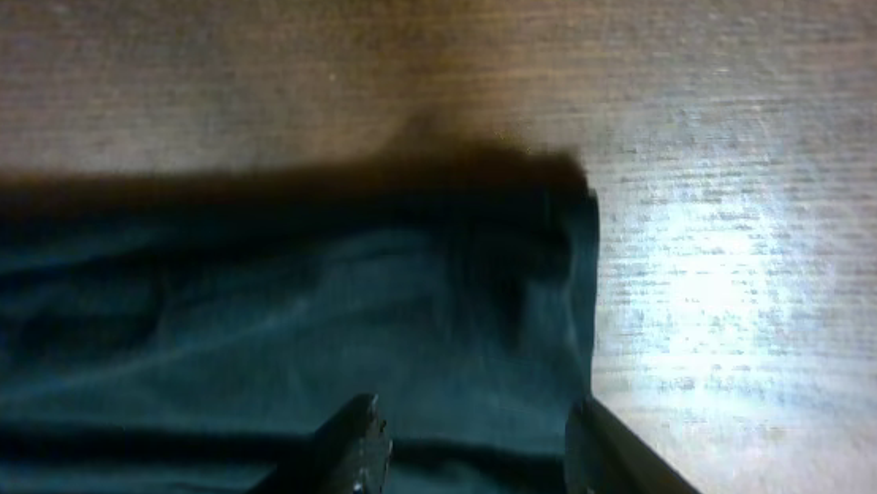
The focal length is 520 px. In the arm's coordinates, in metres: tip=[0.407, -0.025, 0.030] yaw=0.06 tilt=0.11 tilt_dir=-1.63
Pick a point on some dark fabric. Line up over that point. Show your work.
Dark fabric: pixel (186, 330)
Where the gripper would land: (477, 303)
Error right in the image ≈ -0.075 m
Error up in the image ≈ -0.011 m
Image right, in the arm's axes = (cos(yaw), sin(yaw)) = (cos(0.06), sin(0.06)) = (0.998, 0.060)
Image up, in the arm's axes = (-sin(yaw), cos(yaw)) = (-0.060, 0.998)
Move = error right × image right + error up × image up = -0.075 × (0.998, 0.060) + (-0.011) × (-0.060, 0.998) = (-0.074, -0.015) m
Goal = tip + move = (0.407, -0.025) + (-0.074, -0.015) = (0.333, -0.040) m
Length of the move = √((-0.074)² + (-0.015)²) = 0.076 m
Lined up already (within 0.02 m)? 0.076 ≥ 0.02, so no
